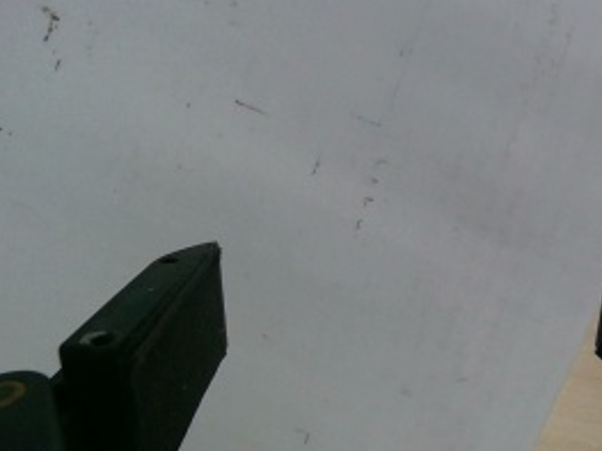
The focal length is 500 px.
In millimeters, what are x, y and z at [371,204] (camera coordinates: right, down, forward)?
(33, -9, 223)

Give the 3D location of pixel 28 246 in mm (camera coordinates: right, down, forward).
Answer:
(-127, 10, 253)

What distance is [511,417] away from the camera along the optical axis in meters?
0.220

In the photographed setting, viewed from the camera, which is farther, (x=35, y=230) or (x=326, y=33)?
(x=35, y=230)

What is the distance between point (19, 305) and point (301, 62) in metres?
0.177

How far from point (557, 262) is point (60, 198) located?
0.231 m

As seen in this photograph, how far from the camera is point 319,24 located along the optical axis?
22.1 cm

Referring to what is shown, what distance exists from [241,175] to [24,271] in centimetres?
11.6

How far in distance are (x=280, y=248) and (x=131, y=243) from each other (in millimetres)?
70

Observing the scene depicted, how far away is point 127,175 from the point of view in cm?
24.1

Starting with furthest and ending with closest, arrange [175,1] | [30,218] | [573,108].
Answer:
1. [30,218]
2. [175,1]
3. [573,108]

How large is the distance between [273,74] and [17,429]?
0.190 meters

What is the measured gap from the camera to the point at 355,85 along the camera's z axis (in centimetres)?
22.0

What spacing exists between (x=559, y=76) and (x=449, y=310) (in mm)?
114

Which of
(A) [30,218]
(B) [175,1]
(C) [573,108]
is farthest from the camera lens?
(A) [30,218]

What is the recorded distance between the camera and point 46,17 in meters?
0.242

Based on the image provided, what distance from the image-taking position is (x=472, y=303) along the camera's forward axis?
0.719ft

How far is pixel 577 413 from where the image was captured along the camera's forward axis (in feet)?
0.766

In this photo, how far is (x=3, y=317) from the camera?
10.17 inches

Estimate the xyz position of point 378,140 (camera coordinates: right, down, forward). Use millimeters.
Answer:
(35, -38, 221)

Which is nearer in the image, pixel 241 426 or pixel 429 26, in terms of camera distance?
pixel 429 26

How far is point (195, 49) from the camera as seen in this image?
231mm

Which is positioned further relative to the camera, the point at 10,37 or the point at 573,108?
the point at 10,37
